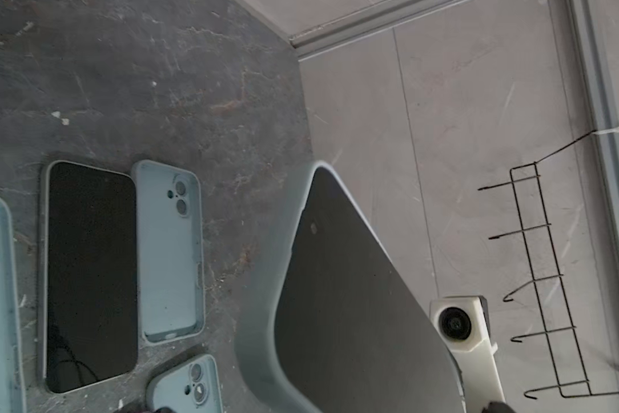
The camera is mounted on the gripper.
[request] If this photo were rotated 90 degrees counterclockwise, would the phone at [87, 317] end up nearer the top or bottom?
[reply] Bottom.
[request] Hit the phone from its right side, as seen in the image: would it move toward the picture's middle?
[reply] No.
